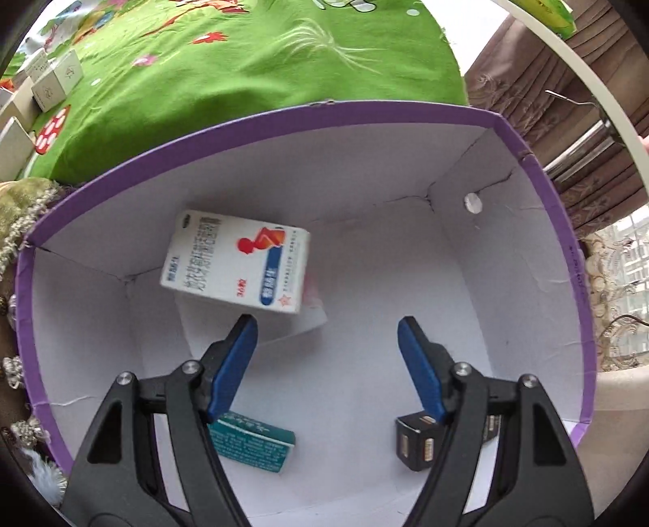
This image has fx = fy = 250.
is the purple bin seen at x=283, y=121 more distant from the lens than the surface at x=338, y=161
Return a boolean. False
Find the real distance, not the image one, between the purple bin seen at x=283, y=121 and the surface at x=387, y=193. In cm, please. Tell me briefly. Roughly 12.7 cm in a straight line.
Along the viewing direction, how far away is the surface at x=355, y=266 (cm)? Tell me briefly. Approximately 19.3 cm.
Tell me how far into the scene the surface at x=303, y=261 sits, measured from the camera. In cm, please. Tell me briefly. Somewhere near 11.5 cm.
